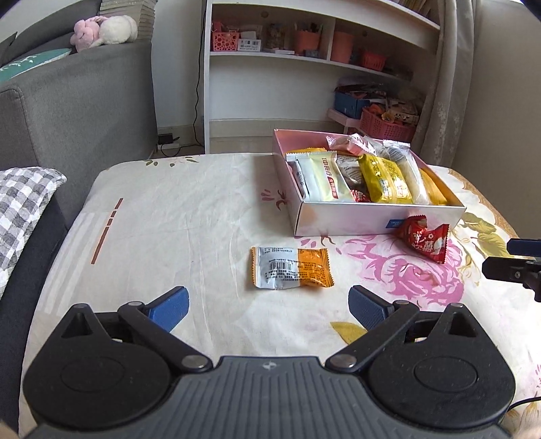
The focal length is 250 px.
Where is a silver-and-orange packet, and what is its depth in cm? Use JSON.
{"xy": [291, 268], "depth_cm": 22.3}
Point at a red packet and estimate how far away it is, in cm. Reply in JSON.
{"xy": [424, 238], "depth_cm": 24.4}
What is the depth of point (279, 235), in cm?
27.0
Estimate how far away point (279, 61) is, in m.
0.98
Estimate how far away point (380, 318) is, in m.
0.10
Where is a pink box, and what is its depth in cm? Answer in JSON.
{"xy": [338, 223], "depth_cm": 26.0}
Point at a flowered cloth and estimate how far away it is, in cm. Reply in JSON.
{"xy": [189, 223], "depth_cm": 27.0}
